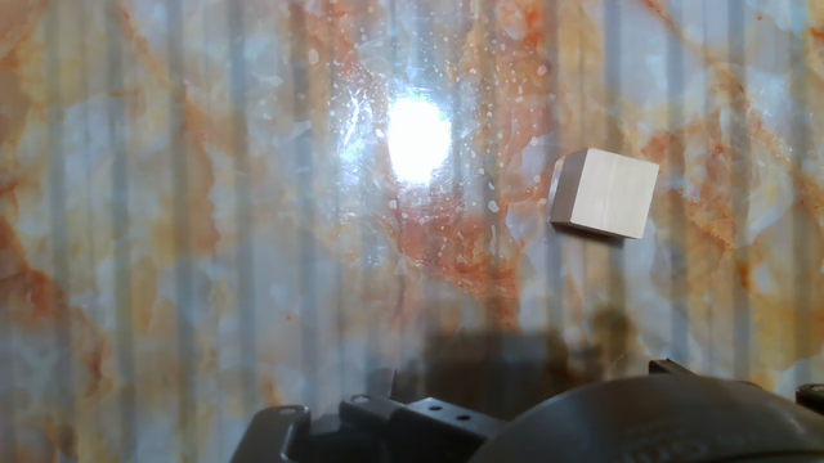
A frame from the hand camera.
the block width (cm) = 6.3
